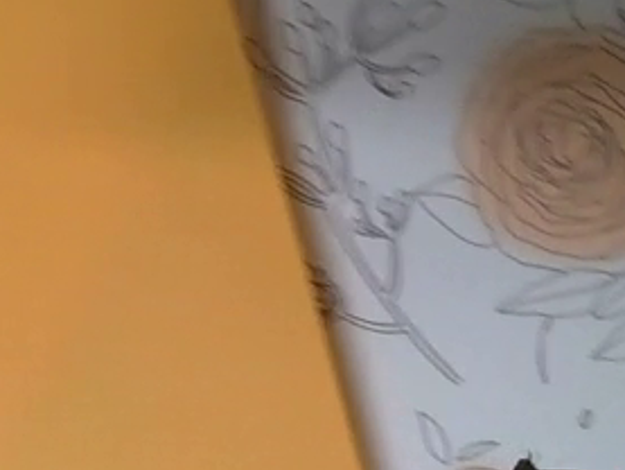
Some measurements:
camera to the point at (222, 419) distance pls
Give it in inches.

around 6.9 inches

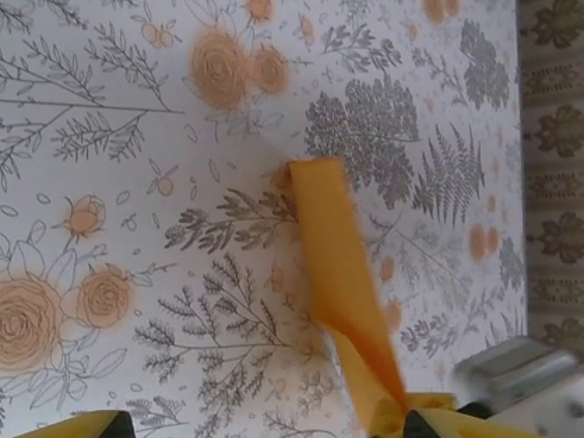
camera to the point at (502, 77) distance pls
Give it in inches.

around 24.9 inches

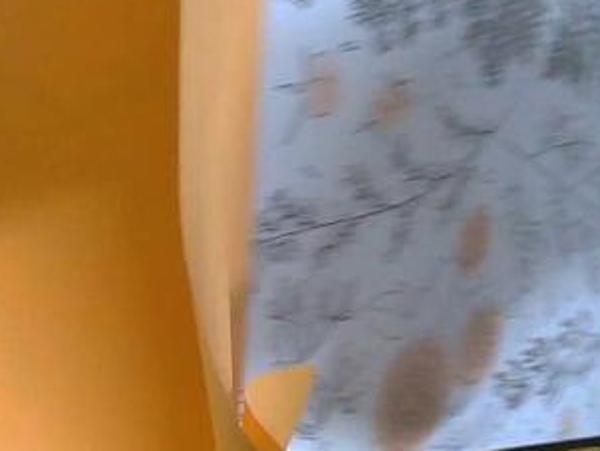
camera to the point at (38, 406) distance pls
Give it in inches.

around 5.3 inches

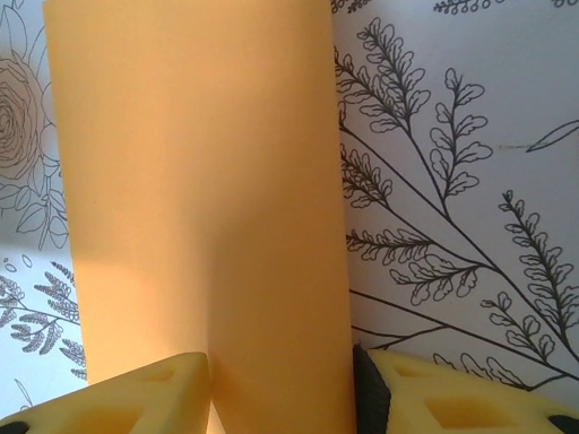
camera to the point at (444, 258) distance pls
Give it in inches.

around 3.3 inches

